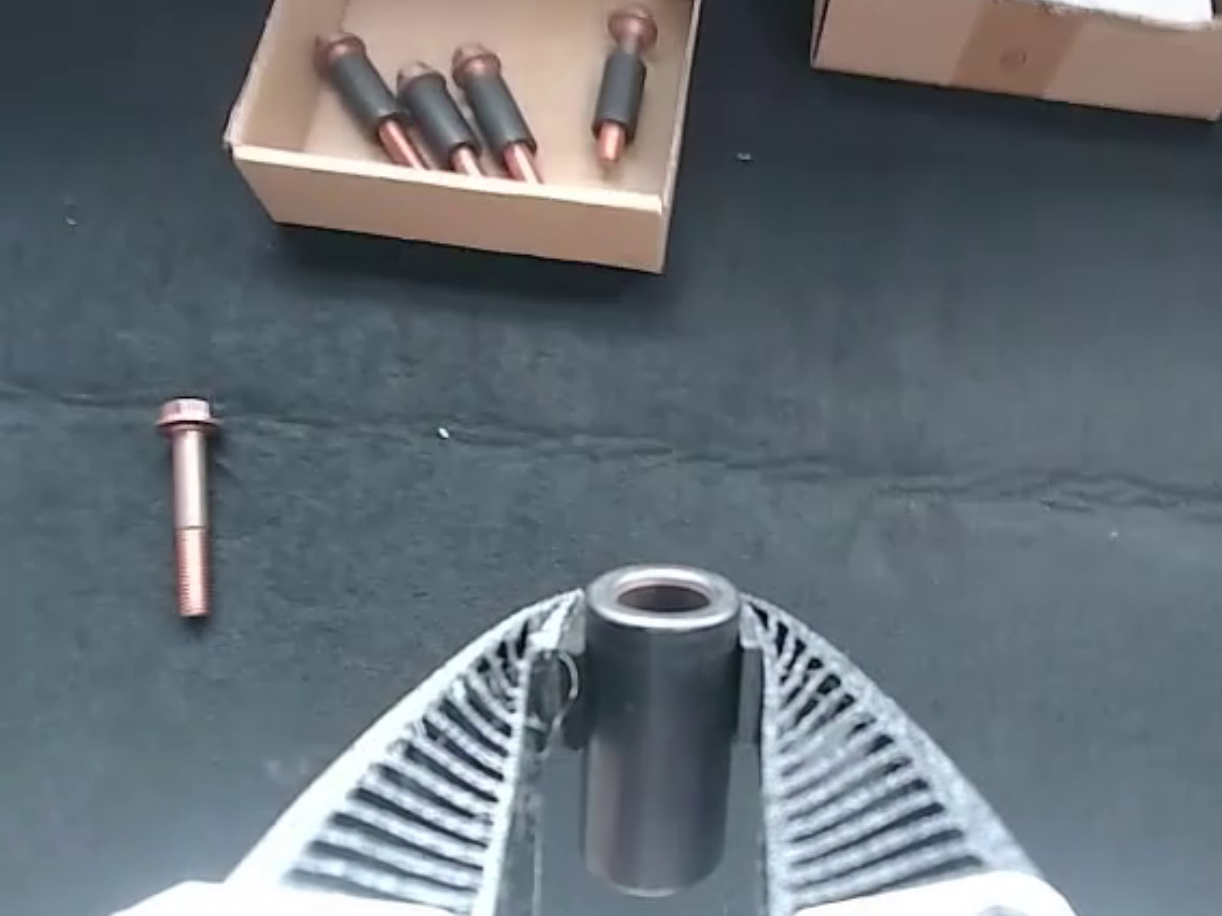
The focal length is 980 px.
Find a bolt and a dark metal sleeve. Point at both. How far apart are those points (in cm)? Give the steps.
Bolt: at (186, 505), depth ≈ 33.8 cm
Dark metal sleeve: at (662, 723), depth ≈ 11.9 cm
Difference in the image plane ≈ 17.0 cm
Depth difference = 33.8 - 11.9 = 21.9 cm
Total distance = √(difference in the image plane² + depth difference²) = √(17.0² + 21.9²) = 27.7 cm
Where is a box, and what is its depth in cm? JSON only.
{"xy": [434, 199], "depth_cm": 35.7}
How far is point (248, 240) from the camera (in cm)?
39.9
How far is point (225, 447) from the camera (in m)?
0.36
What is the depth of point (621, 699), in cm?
11.9
